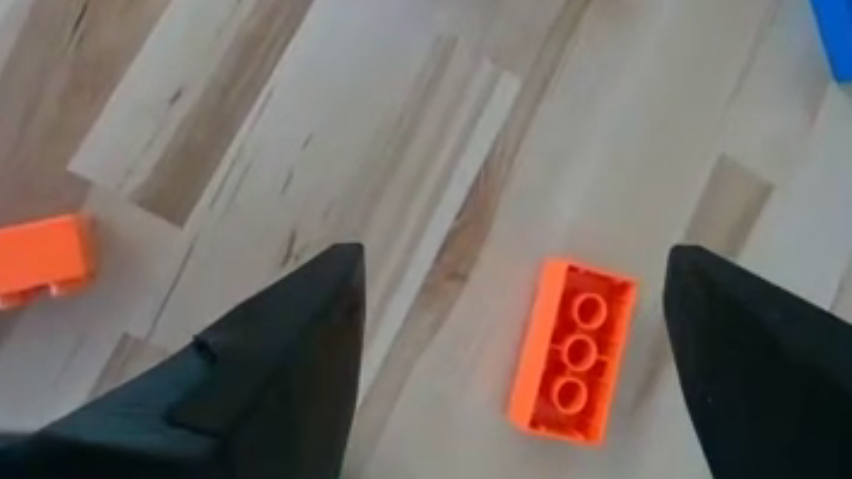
What width must the gripper clear to close on the orange block seen at <574, 347> (cm)?

~4 cm

Check the length of the orange block seen at <574, 347>. (in cm)

~7 cm

How far off is the orange block seen at <574, 347> from whoever took this picture (cm)?

~30 cm

